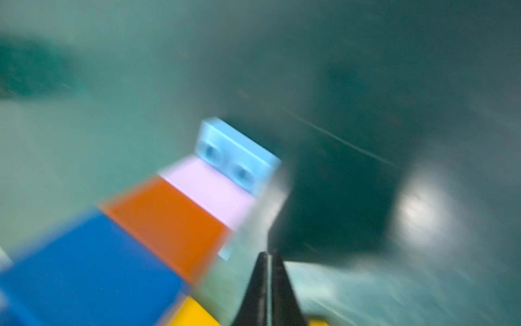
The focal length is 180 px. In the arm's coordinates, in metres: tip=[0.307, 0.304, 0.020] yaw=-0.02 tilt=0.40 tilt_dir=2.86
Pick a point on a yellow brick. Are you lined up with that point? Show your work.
Yellow brick: pixel (192, 315)
Going straight down, the gripper lands at: (268, 255)
Offset right in the image ≈ -0.059 m
Offset up in the image ≈ -0.073 m
Image right, in the arm's axes = (cos(yaw), sin(yaw)) = (cos(-0.02), sin(-0.02)) = (1.000, -0.020)
Image up, in the arm's axes = (-sin(yaw), cos(yaw)) = (0.020, 1.000)
Move = offset right × image right + offset up × image up = -0.059 × (1.000, -0.020) + (-0.073) × (0.020, 1.000) = (-0.060, -0.072) m
New position = tip + move = (0.307, 0.304) + (-0.060, -0.072) = (0.247, 0.232) m
Distance to move = √((-0.060)² + (-0.072)²) = 0.094 m
Lined up (within 0.02 m)? 0.094 ≥ 0.02, so no
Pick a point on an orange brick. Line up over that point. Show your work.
Orange brick: pixel (181, 233)
Going straight down, the gripper lands at: (268, 255)
Offset right in the image ≈ -0.012 m
Offset up in the image ≈ 0.043 m
Image right, in the arm's axes = (cos(yaw), sin(yaw)) = (cos(-0.02), sin(-0.02)) = (1.000, -0.020)
Image up, in the arm's axes = (-sin(yaw), cos(yaw)) = (0.020, 1.000)
Move = offset right × image right + offset up × image up = -0.012 × (1.000, -0.020) + 0.043 × (0.020, 1.000) = (-0.011, 0.043) m
New position = tip + move = (0.307, 0.304) + (-0.011, 0.043) = (0.296, 0.347) m
Distance to move = √((-0.011)² + 0.043²) = 0.044 m
Lined up before the move (within 0.02 m)? 0.044 ≥ 0.02, so no
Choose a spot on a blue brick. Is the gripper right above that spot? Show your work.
Blue brick: pixel (234, 154)
Going straight down, the gripper lands at: (268, 255)
Offset right in the image ≈ -0.010 m
Offset up in the image ≈ 0.058 m
Image right, in the arm's axes = (cos(yaw), sin(yaw)) = (cos(-0.02), sin(-0.02)) = (1.000, -0.020)
Image up, in the arm's axes = (-sin(yaw), cos(yaw)) = (0.020, 1.000)
Move = offset right × image right + offset up × image up = -0.010 × (1.000, -0.020) + 0.058 × (0.020, 1.000) = (-0.009, 0.058) m
New position = tip + move = (0.307, 0.304) + (-0.009, 0.058) = (0.298, 0.362) m
Distance to move = √((-0.009)² + 0.058²) = 0.059 m
Lined up (within 0.02 m)? 0.059 ≥ 0.02, so no
